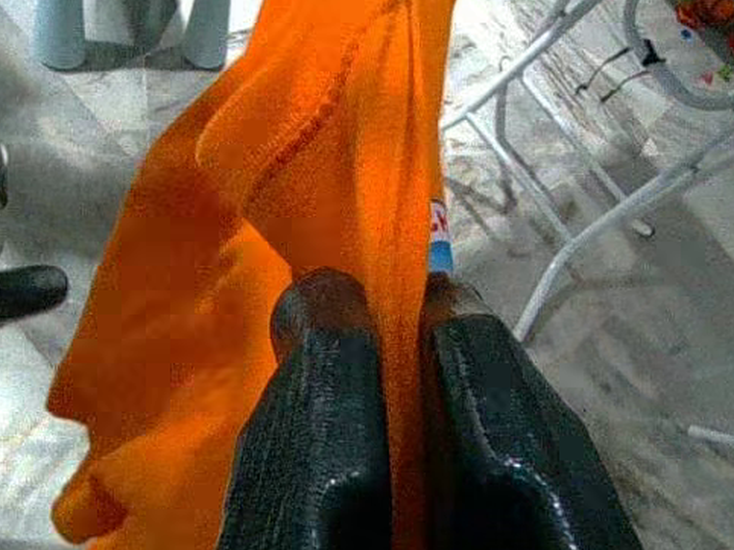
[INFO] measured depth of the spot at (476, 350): 2.7 inches
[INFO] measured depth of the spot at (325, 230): 3.9 inches
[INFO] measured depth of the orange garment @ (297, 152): 4.1 inches
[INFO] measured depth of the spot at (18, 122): 37.4 inches
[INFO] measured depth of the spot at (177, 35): 44.7 inches
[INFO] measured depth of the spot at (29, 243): 34.7 inches
